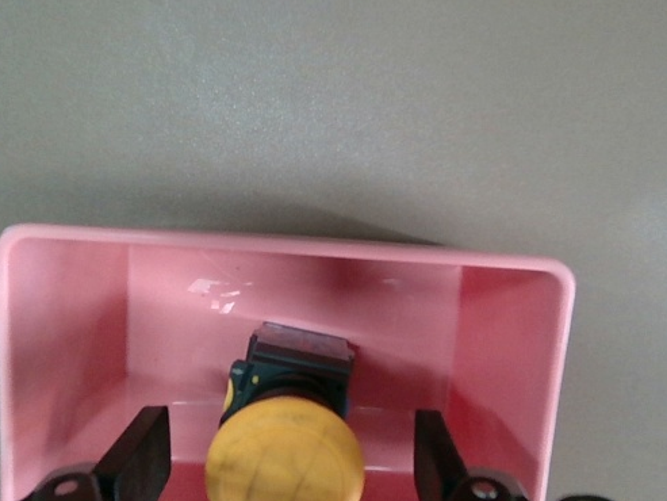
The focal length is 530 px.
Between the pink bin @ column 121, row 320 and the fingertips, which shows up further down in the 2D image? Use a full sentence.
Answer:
In the 2D image, the fingertips appear further down.
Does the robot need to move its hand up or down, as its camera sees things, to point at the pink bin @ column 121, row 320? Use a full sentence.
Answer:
In the camera picture, the jaws need to travel toward the pink bin by going up.
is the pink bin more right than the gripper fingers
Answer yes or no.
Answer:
no
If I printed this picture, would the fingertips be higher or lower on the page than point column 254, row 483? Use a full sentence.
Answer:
In the picture, the fingertips appear higher than point column 254, row 483.
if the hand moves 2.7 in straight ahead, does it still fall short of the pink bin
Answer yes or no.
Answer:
no
